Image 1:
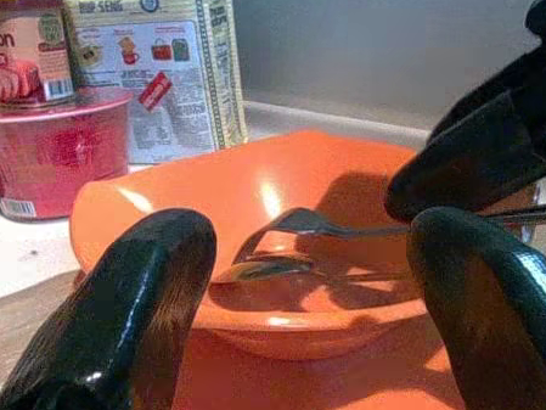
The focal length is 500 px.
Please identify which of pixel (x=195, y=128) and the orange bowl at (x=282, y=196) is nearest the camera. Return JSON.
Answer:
{"estimate": "orange bowl at (x=282, y=196)"}
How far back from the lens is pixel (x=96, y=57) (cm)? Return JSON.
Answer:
{"estimate_cm": 37.7}
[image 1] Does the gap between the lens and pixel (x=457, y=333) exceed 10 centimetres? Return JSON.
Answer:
{"estimate": false}
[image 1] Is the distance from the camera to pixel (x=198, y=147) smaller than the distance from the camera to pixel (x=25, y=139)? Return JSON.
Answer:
{"estimate": false}
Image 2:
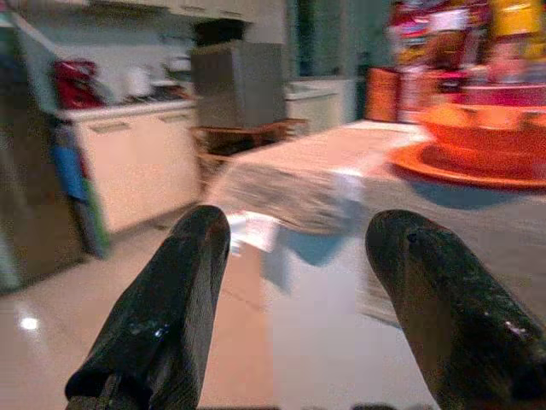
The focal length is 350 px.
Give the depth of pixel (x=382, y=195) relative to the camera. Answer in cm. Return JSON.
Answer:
{"estimate_cm": 38.8}
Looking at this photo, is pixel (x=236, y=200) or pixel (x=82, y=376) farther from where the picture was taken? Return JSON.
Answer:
{"estimate": "pixel (x=236, y=200)"}
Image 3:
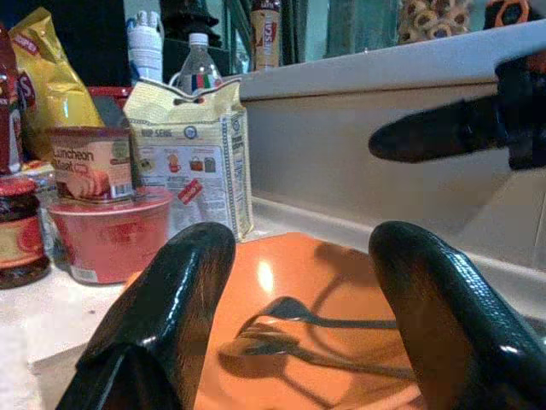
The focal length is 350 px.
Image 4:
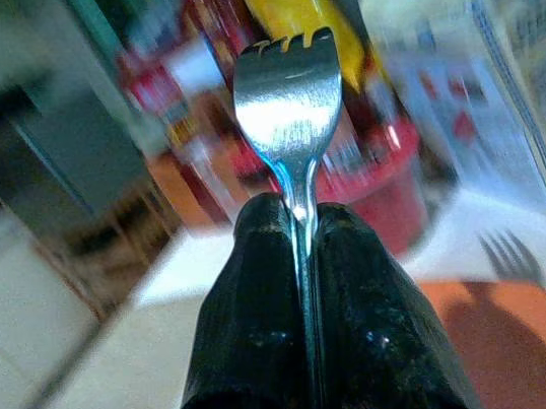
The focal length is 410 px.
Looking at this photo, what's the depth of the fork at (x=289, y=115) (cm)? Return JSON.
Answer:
{"estimate_cm": 10.6}
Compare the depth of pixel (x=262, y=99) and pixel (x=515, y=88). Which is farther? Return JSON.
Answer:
{"estimate": "pixel (x=515, y=88)"}
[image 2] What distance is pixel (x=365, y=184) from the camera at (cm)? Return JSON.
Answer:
{"estimate_cm": 39.7}
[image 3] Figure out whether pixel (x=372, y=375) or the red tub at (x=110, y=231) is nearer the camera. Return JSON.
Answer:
{"estimate": "pixel (x=372, y=375)"}
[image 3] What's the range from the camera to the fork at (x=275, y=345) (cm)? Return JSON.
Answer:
{"estimate_cm": 20.7}
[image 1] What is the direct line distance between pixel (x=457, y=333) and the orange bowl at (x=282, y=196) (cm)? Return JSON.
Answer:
{"estimate_cm": 19.9}
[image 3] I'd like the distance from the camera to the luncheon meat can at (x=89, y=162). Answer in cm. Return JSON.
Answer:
{"estimate_cm": 28.0}
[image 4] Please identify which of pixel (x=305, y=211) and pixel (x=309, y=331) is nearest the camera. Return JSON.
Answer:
{"estimate": "pixel (x=309, y=331)"}
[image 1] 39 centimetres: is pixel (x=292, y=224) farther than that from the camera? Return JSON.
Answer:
{"estimate": false}
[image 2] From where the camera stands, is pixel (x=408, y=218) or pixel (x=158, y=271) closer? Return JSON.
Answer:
{"estimate": "pixel (x=158, y=271)"}
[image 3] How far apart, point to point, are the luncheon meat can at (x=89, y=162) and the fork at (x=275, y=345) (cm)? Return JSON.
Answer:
{"estimate_cm": 20.5}
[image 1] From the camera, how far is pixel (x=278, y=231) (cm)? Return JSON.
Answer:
{"estimate_cm": 26.4}
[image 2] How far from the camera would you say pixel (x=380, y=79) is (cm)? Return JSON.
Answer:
{"estimate_cm": 77.2}
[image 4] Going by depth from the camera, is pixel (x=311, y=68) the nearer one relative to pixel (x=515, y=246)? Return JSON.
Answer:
{"estimate": true}
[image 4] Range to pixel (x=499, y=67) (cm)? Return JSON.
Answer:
{"estimate_cm": 22.6}
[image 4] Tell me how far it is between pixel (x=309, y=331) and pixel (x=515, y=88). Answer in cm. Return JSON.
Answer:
{"estimate_cm": 22.6}
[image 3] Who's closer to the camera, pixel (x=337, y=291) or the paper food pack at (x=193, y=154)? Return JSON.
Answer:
{"estimate": "pixel (x=337, y=291)"}
